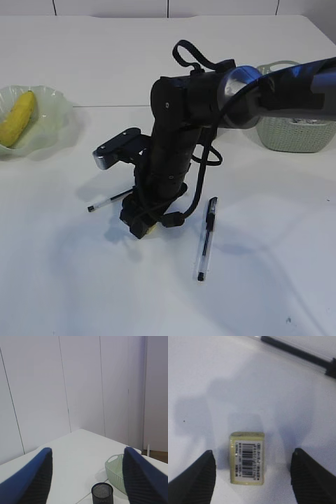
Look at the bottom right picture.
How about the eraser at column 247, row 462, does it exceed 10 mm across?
yes
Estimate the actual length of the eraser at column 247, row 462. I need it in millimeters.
34
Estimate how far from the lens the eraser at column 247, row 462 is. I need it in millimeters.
113
